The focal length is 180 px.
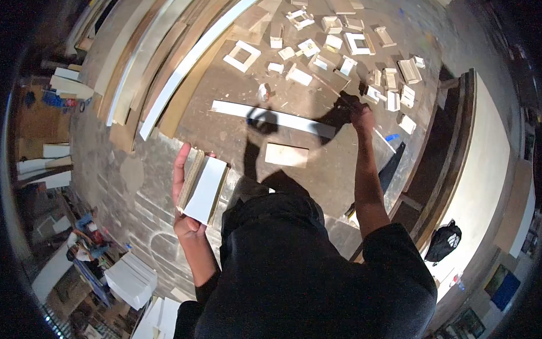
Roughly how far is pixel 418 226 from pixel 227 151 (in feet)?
3.982

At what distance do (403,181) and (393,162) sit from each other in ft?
0.356

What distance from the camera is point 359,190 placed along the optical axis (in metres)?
0.447

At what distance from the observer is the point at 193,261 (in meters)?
0.304

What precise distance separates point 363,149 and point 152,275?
192.5 centimetres

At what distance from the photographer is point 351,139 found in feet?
2.038

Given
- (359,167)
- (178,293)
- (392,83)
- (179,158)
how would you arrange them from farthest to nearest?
(178,293) → (392,83) → (359,167) → (179,158)

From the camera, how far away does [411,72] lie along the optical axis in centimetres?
51.1

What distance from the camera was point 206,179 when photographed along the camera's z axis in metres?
0.240

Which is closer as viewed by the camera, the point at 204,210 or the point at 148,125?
the point at 204,210

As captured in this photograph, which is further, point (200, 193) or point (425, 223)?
point (425, 223)

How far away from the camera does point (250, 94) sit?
2.043 ft

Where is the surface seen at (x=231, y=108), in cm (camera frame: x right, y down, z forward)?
(-14.6, -22.7, 62.8)

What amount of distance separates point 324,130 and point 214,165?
0.478 m

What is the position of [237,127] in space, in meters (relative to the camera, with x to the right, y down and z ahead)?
(-0.123, -0.154, 0.645)

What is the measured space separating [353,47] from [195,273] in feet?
2.924

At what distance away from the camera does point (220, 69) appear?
60.1 centimetres

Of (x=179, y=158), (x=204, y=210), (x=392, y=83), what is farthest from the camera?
(x=392, y=83)

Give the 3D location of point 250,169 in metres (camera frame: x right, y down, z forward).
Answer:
(-0.076, 0.000, 0.666)

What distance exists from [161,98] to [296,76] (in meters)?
0.552

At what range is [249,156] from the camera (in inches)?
26.09

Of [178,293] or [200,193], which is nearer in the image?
[200,193]

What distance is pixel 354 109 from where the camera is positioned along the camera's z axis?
59.6cm
